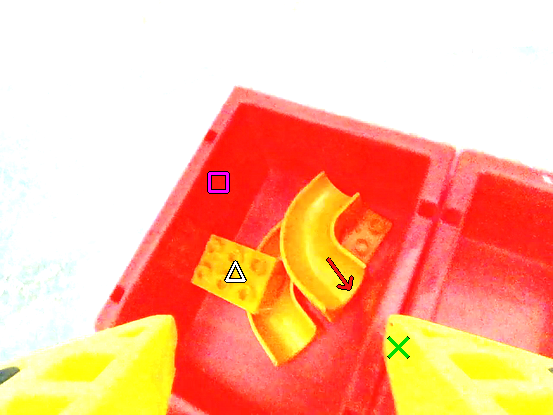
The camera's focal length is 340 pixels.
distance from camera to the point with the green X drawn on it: 3.3 inches
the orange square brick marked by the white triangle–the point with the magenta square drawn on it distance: 2.0 inches
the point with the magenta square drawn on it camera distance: 7.4 inches
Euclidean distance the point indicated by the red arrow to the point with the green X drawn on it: 3.7 inches
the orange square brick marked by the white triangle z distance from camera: 7.4 inches
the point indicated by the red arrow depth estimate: 7.0 inches
